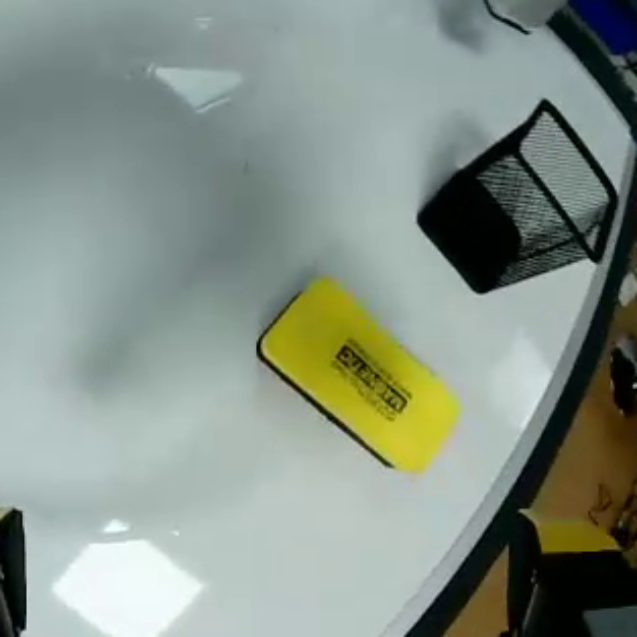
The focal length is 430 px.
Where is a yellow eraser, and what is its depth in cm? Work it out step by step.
Location: (326, 349)
Opposite edges: (328, 416), (397, 344)
Size in the image = √((397 - 328)² + (416 - 344)²) = 100 px
Actual size ≈ 5.0 cm
Depth = focal length × actual size / size in the image = 430 × 5.0 / 100 = 21.5 cm
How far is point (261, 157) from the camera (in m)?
0.240
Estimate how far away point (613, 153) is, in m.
0.367
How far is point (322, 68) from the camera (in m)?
0.265
